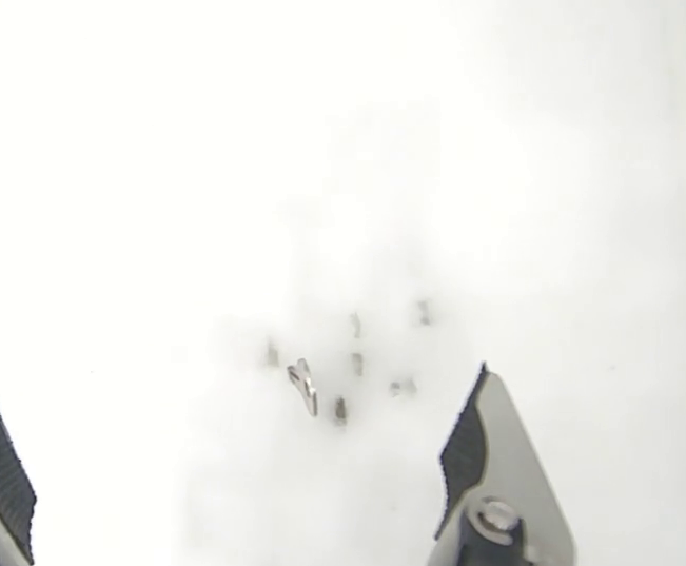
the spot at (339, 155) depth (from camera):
19 centimetres.
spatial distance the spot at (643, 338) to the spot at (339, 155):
12 centimetres.
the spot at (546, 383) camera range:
18 centimetres.
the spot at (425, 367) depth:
19 centimetres.
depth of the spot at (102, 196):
20 centimetres.
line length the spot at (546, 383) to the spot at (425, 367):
4 centimetres.
